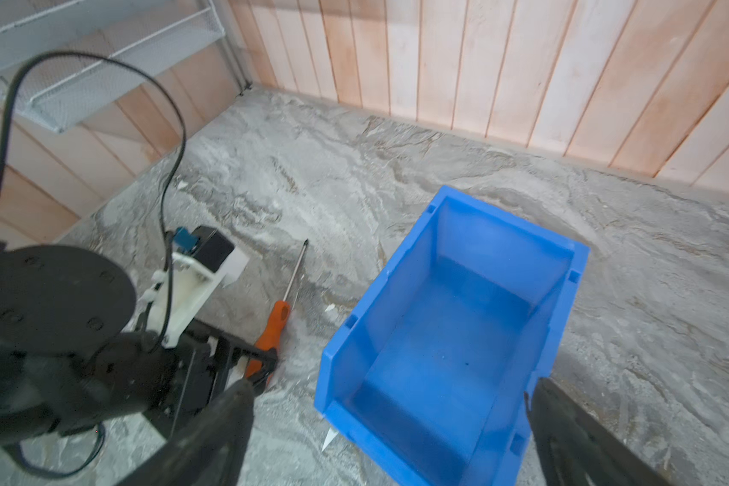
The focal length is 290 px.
**Should the end effector go left or right so it's aligned with the screwdriver?**
left

**Let me know the depth of the screwdriver. Measure in meters.**
0.328

**distance left right from fingers to the blue bin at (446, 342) (meters)? Count right as positive.**
+0.065

**Compared with the jaws, is the marble on the left or the right?**
right

**how far ahead of the gripper tips is the marble along its axis
Measure in meters.**
0.148

